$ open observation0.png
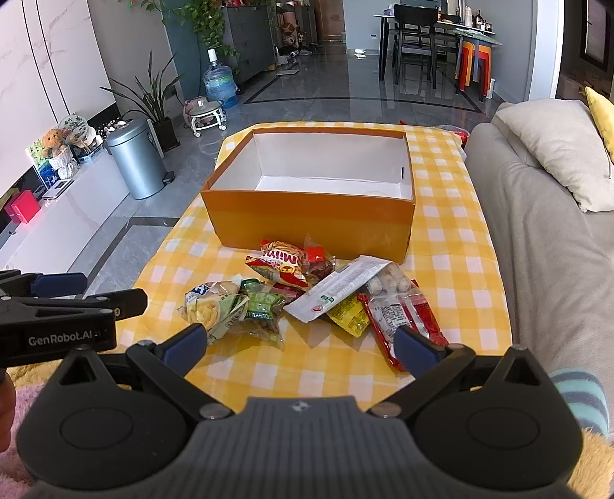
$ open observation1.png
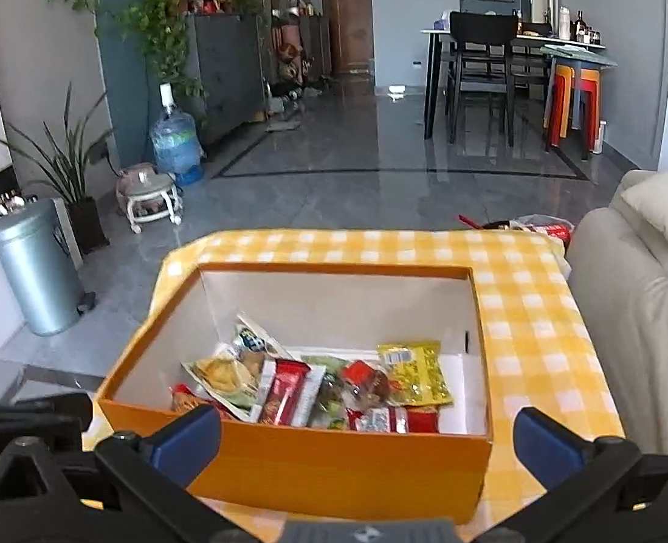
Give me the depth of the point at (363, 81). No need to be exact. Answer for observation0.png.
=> approx. 2.6 m
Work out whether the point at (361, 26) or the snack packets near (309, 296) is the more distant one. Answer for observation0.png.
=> the point at (361, 26)
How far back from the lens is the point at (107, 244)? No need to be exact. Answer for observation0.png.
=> approx. 1.2 m
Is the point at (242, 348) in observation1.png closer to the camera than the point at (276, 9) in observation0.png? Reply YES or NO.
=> YES
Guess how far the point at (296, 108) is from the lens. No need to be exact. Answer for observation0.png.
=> approx. 2.1 m
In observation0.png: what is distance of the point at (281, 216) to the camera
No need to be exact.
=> approx. 0.4 m
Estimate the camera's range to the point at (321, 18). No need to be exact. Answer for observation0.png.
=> approx. 4.4 m
